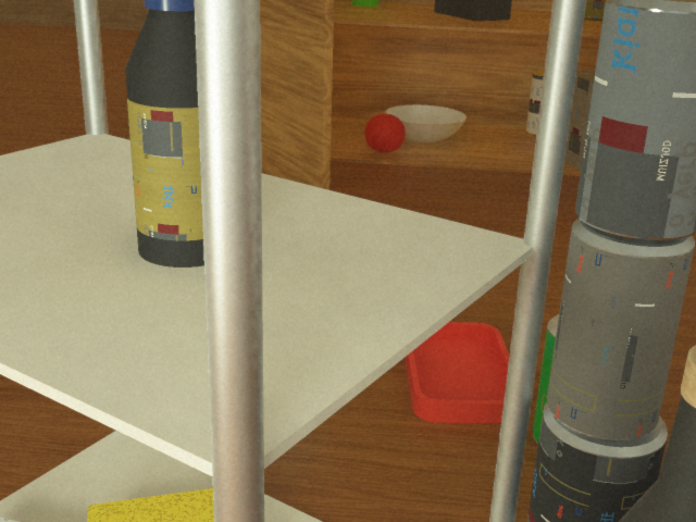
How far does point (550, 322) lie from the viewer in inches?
29.60

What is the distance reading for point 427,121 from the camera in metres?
1.811

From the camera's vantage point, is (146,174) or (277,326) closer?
(277,326)

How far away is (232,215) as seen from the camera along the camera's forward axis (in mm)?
241

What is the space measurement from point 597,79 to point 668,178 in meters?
0.062

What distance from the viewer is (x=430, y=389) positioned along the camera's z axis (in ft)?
2.831

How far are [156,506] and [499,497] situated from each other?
0.256m

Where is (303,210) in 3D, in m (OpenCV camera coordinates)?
(-0.027, -0.031, 0.527)

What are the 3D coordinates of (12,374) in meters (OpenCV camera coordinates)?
(-0.135, 0.046, 0.347)

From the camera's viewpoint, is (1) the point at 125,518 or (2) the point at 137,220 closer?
(2) the point at 137,220

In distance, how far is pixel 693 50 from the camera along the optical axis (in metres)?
0.395

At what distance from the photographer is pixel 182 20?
405mm

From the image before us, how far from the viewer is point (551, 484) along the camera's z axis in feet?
1.666

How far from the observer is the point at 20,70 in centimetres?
226.1

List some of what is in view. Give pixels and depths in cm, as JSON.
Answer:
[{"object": "can", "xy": [656, 116], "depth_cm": 40.9}, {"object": "tray", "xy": [459, 374], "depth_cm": 89.2}, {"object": "bottle", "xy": [166, 136], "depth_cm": 41.4}]

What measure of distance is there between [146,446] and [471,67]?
129.3 cm

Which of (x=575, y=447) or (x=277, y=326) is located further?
(x=575, y=447)

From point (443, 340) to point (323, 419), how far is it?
64.4 cm
